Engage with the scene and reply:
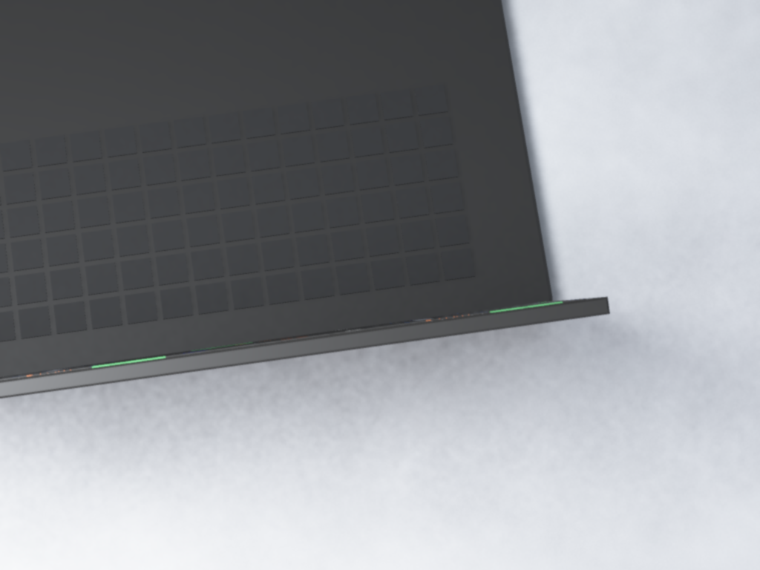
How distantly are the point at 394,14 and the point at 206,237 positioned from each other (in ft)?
0.540

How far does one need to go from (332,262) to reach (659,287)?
0.583 feet

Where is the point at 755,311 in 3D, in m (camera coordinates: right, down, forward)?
(0.203, 0.014, 1.355)

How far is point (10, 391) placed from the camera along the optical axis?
1.121 metres

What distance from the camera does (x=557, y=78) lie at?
1.392 m

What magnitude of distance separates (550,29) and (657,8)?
6.1 cm

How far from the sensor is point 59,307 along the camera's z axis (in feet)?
4.392

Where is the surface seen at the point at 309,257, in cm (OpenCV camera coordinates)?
(-3.8, -1.5, 134.8)

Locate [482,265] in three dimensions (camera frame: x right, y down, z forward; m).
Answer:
(0.055, -0.011, 1.349)

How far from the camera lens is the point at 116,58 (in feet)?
4.529

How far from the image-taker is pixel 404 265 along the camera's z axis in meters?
1.348

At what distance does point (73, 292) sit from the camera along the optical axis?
1.341 m

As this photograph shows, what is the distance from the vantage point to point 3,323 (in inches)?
52.59

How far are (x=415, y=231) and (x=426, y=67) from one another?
3.73 inches

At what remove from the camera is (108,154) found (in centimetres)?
136.3

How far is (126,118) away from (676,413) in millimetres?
338

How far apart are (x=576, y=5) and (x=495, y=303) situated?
18.4 centimetres

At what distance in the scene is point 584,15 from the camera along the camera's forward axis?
4.603 ft
